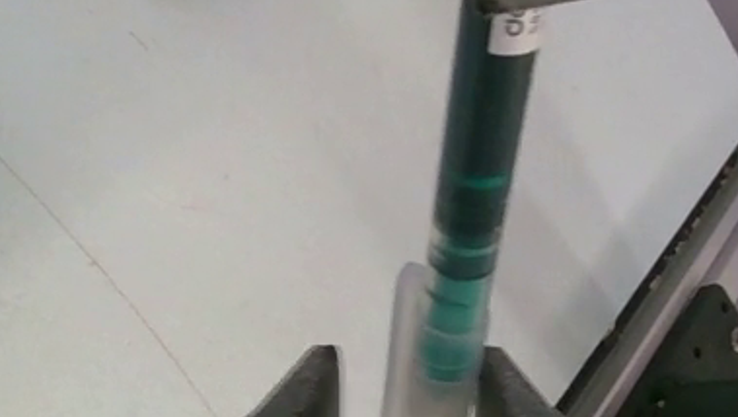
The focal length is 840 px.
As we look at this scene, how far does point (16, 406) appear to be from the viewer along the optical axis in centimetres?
25.8

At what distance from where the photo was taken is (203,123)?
31.7 centimetres

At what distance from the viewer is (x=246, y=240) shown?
0.315 meters

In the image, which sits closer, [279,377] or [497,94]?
[497,94]

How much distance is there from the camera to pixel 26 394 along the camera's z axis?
0.855 ft

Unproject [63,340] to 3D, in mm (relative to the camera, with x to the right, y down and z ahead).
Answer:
(-97, 42, 271)

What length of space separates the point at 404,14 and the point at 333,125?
0.072 meters

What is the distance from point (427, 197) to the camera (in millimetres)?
370

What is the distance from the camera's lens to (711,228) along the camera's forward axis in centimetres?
48.6

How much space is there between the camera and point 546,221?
0.410 meters

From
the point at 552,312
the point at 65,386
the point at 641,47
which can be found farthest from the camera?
the point at 641,47

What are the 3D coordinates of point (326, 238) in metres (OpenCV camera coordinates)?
(-0.017, 0.012, 0.336)

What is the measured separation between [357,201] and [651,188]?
0.201m

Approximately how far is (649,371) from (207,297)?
9.25 inches

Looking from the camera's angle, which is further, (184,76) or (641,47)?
(641,47)

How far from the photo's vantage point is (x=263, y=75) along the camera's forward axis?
1.108 ft

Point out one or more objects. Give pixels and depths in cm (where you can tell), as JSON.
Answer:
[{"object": "pen", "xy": [483, 139], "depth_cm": 9.9}, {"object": "clear cap", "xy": [431, 392]}]

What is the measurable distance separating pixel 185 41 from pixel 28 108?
2.56 inches
